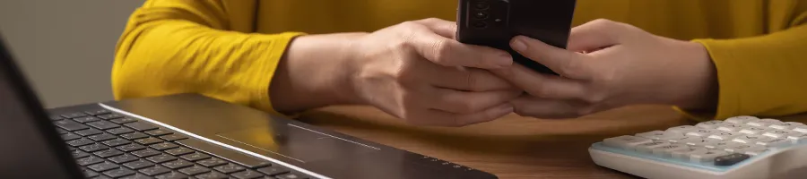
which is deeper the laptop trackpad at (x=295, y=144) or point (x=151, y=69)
point (x=151, y=69)

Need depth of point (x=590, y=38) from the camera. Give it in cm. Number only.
86.9

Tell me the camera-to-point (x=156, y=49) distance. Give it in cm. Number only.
100.3

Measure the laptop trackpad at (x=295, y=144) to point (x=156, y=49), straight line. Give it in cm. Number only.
28.3

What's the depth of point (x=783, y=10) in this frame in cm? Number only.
106.1

